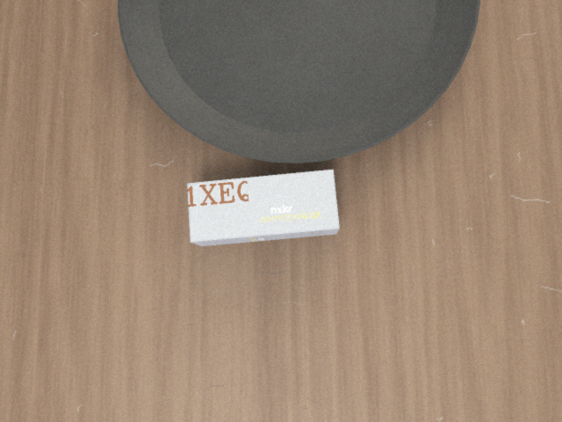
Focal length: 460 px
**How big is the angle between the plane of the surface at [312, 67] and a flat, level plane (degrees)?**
approx. 0°

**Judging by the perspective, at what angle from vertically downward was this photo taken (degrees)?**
approx. 10°

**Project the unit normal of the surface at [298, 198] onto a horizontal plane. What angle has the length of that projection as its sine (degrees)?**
approx. 0°

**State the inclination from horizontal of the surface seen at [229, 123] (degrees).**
approx. 27°

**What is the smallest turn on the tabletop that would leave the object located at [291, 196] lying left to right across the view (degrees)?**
approx. 5°

